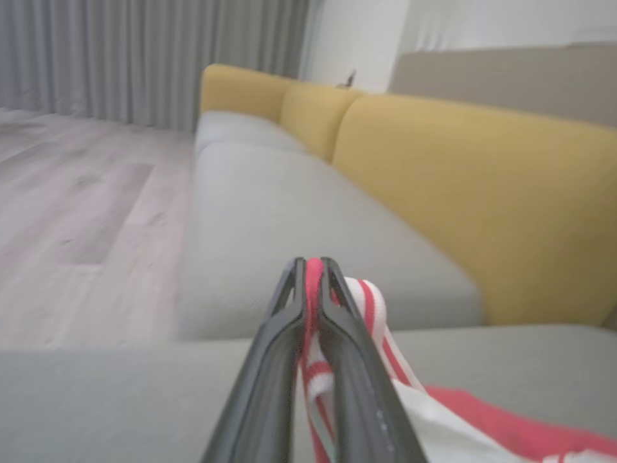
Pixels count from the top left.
Q1. Which one is closer to the lens, point [56, 331] or point [580, 280], in this image?
A1. point [580, 280]

Q2. depth from camera for point [612, 236]
I need it in cm.
A2. 52.8

Q3. Which is the more faraway one, point [65, 219] or point [445, 269]?
A3. point [65, 219]

Q4. Find the distance between point [216, 69] and the camera. I need it in cm.
A4. 234.4

Q5. Find the distance between point [216, 69] and point [56, 331]. I need it in cm.
A5. 217.5

Q6. Distance, point [580, 280] to point [2, 277], in cm?
A6. 138.2

Q7. what is distance of point [2, 277] to the camera
I need it in cm.
A7. 83.1

Q8. What is the true 3D distance from point [445, 269] to point [65, 219], in cm?
A8. 132.7

